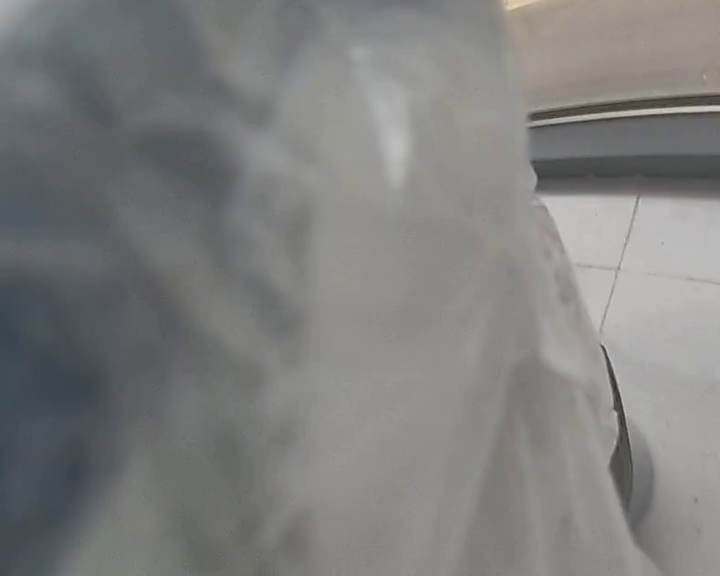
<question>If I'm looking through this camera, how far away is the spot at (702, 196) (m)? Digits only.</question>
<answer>0.501</answer>
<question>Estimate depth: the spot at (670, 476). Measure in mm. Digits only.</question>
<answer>422</answer>
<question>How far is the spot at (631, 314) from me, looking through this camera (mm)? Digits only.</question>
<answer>533</answer>
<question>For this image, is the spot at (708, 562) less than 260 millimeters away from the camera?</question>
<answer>no</answer>
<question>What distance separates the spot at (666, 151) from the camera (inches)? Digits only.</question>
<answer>20.2</answer>
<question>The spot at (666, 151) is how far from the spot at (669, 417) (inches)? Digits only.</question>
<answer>12.9</answer>
